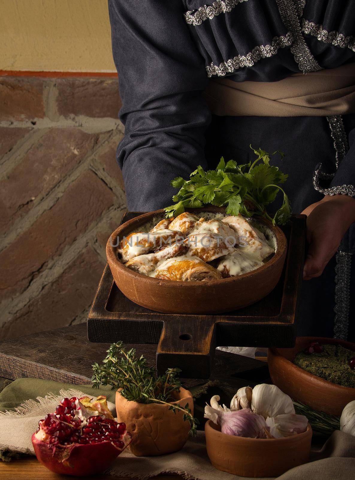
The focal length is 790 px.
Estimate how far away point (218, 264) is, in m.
1.013
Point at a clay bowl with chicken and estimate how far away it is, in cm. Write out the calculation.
Position in the image: (196, 260)
Opposite edges: (108, 261), (284, 260)
Apparent size = √((284 - 108)² + (261 - 260)²) = 176 px
Physical size ≈ 22.4 cm
Depth = focal length × physical size / apparent size = 790 × 22.4 / 176 = 100.5 cm
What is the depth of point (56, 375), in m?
1.183
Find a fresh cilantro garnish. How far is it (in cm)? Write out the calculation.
Position in the image: (234, 188)
Opposite edges: (173, 196), (285, 180)
Apparent size = √((285 - 173)² + (196 - 180)²) = 113 px
Physical size ≈ 16.5 cm
Depth = focal length × physical size / apparent size = 790 × 16.5 / 113 = 115.4 cm
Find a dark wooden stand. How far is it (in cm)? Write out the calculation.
Position in the image: (202, 329)
Opposite edges: (89, 339), (296, 300)
Apparent size = √((296 - 89)² + (339 - 300)²) = 211 px
Physical size ≈ 25.7 cm
Depth = focal length × physical size / apparent size = 790 × 25.7 / 211 = 96.2 cm
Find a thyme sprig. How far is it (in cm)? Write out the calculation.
Position in the image: (139, 380)
Opposite edges: (95, 362), (198, 420)
Apparent size = √((198 - 95)² + (420 - 362)²) = 118 px
Physical size ≈ 14.8 cm
Depth = focal length × physical size / apparent size = 790 × 14.8 / 118 = 99.1 cm
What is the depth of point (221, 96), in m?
1.435
